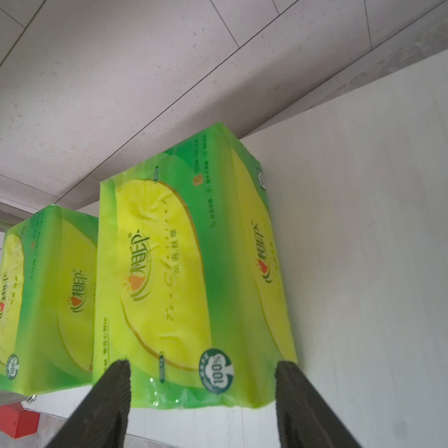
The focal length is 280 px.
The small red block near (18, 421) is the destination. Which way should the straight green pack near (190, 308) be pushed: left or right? left
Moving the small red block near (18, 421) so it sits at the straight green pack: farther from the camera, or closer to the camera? closer
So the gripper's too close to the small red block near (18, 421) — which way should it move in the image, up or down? up
